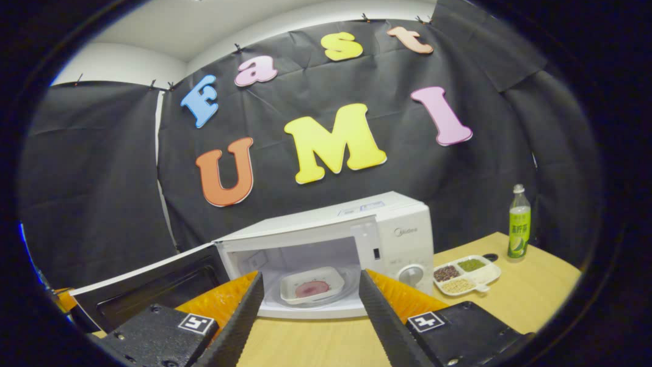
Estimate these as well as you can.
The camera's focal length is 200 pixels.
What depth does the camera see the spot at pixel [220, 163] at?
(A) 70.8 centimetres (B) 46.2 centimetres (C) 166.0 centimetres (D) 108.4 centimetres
(A) 70.8 centimetres
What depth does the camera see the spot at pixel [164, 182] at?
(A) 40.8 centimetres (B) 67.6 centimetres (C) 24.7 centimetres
(B) 67.6 centimetres
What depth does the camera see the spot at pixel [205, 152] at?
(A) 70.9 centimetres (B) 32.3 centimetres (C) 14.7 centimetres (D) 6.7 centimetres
(A) 70.9 centimetres
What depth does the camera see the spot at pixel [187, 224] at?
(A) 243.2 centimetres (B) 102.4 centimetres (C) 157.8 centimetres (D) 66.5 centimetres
(D) 66.5 centimetres
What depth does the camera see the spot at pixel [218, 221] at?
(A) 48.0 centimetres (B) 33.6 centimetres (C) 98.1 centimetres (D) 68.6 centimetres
(D) 68.6 centimetres
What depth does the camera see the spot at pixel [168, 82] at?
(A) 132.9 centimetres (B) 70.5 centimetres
(B) 70.5 centimetres
